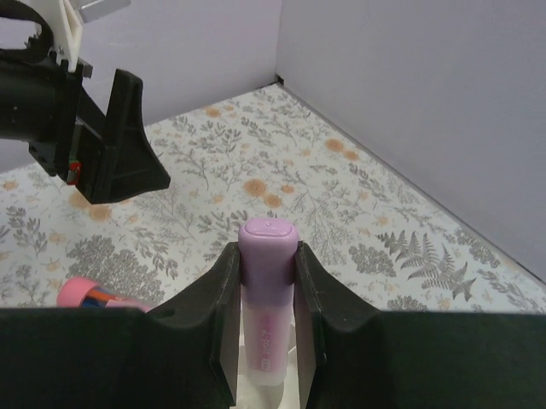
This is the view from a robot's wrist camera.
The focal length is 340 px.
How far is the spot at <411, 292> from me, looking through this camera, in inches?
roughly 18.5 in
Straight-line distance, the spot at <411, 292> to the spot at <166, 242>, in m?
roughly 0.355 m
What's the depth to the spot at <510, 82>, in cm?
roughly 45.4 cm
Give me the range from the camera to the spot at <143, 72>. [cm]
roughly 61.6 cm
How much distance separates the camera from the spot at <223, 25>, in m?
roughly 0.657 m
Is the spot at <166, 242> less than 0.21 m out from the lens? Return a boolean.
false
